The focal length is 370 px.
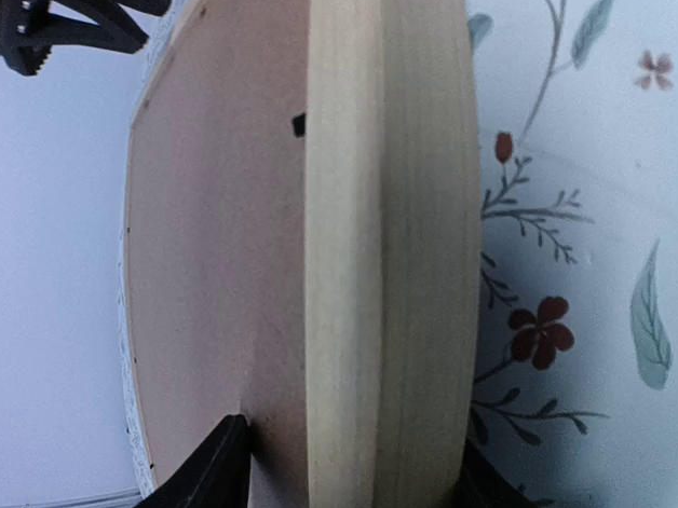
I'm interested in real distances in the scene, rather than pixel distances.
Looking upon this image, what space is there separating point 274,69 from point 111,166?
1.801ft

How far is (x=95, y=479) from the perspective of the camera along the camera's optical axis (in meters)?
0.558

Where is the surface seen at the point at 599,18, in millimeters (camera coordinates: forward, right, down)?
(62, 65, -58)

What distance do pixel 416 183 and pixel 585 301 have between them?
50mm

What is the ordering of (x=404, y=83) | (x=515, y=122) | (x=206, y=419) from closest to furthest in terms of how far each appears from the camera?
(x=404, y=83) < (x=515, y=122) < (x=206, y=419)

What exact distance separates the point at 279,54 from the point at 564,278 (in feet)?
0.281

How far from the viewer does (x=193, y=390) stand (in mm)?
135

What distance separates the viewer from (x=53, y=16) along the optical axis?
0.118 m

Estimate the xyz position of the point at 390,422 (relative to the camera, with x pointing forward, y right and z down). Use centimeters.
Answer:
(6.1, 0.9, 3.0)

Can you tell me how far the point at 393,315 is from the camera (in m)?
0.062

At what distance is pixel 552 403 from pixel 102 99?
0.634 meters

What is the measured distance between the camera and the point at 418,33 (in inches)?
2.50

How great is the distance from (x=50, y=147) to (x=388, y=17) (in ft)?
1.932

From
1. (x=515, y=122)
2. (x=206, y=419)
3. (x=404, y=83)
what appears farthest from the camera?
(x=206, y=419)

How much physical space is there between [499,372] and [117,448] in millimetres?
792

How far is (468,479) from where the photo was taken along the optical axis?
0.205ft

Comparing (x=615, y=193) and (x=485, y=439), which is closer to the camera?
(x=615, y=193)

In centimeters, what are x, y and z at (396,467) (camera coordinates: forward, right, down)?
(6.2, 1.1, 4.1)

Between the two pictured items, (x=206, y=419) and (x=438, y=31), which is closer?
(x=438, y=31)

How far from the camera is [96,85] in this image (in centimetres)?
44.6

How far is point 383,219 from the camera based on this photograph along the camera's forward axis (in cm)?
6.1

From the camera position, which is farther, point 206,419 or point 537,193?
point 206,419

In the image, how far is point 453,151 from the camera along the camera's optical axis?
0.221ft
